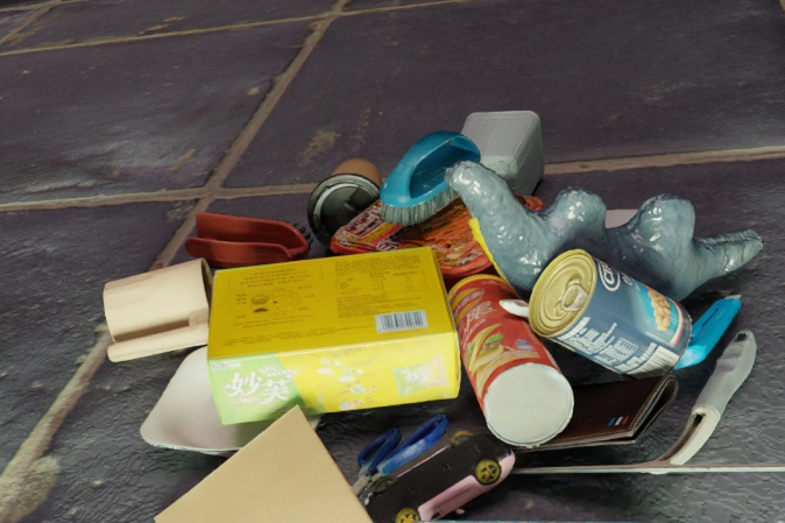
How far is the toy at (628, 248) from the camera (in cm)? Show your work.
Edge pixels: (453, 190), (763, 242)
Real size across the view ~ 28.1 cm
Size in pixels = sqrt((763 - 453)**2 + (242 - 190)**2) = 314 px
Focal length ~ 1070 px
Depth = focal length * real size / size in pixels = 1070 * 28.1 / 314 = 95.8 cm
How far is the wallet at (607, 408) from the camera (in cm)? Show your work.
Edge pixels: (516, 449), (677, 380)
Real size across the view ~ 13.8 cm
Size in pixels = sqrt((677 - 516)**2 + (449 - 380)**2) = 175 px
Depth = focal length * real size / size in pixels = 1070 * 13.8 / 175 = 84.4 cm
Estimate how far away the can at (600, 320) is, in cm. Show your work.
Edge pixels: (536, 279), (684, 353)
Real size across the view ~ 13.4 cm
Size in pixels = sqrt((684 - 536)**2 + (353 - 279)**2) = 165 px
Depth = focal length * real size / size in pixels = 1070 * 13.4 / 165 = 86.9 cm
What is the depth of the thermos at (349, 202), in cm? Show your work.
Edge pixels: (309, 228), (375, 165)
Real size across the view ~ 10.6 cm
Size in pixels = sqrt((375 - 309)**2 + (228 - 165)**2) = 91 px
Depth = focal length * real size / size in pixels = 1070 * 10.6 / 91 = 124.6 cm
